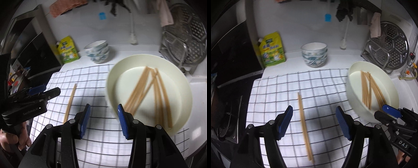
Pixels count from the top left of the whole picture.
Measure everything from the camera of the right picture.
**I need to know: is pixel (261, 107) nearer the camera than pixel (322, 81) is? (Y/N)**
Y.

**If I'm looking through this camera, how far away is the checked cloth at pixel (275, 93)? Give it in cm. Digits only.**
28.0

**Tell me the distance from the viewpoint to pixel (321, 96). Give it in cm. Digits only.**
28.3

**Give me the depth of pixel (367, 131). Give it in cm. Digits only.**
6.1

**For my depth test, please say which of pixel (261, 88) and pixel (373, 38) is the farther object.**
pixel (373, 38)

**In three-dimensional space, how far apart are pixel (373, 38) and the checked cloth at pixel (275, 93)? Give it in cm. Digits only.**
64.2

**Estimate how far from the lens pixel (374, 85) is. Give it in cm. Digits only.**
29.5

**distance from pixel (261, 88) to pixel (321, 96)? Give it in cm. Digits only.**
25.3

